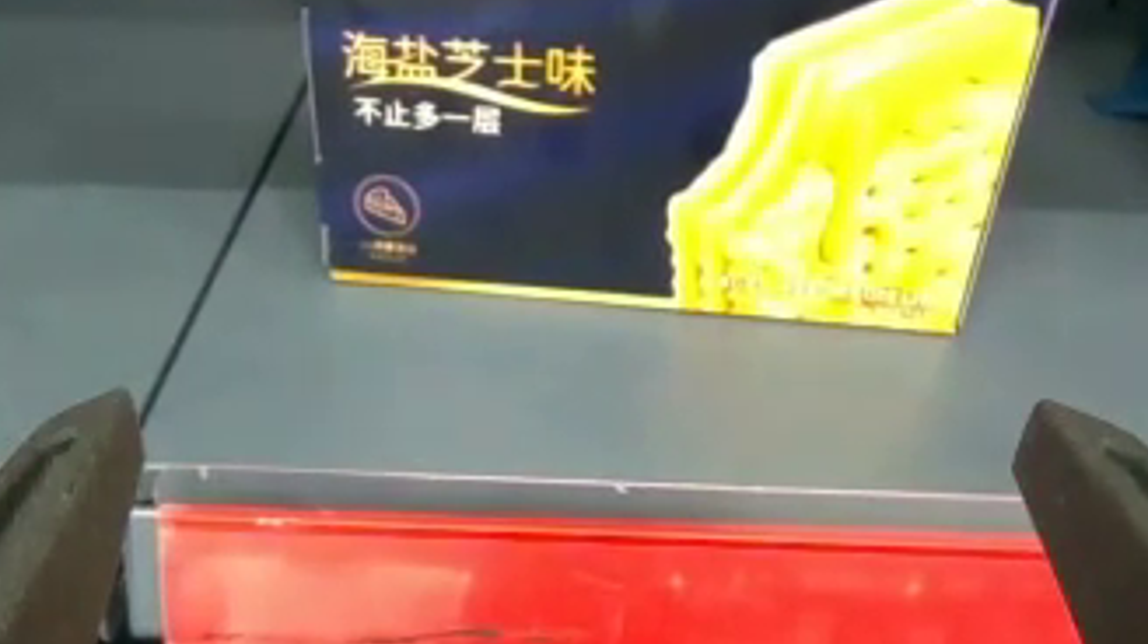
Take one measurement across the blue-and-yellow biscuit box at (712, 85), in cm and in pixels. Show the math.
True span ≈ 18.3 cm
Edge pixels: (313, 85), (1027, 85)
Span in the image = 1027 - 313 = 714 px
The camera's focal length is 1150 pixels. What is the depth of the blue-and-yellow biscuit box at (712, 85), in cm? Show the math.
Depth = focal length × true span / span in the image = 1150 × 18.3 / 714 = 29.5 cm
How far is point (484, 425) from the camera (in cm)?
26.3
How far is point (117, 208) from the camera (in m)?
0.348
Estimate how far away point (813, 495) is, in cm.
24.6
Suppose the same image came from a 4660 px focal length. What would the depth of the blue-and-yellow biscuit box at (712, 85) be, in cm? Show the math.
Depth = focal length × true span / span in the image = 4660 × 18.3 / 714 = 119.4 cm
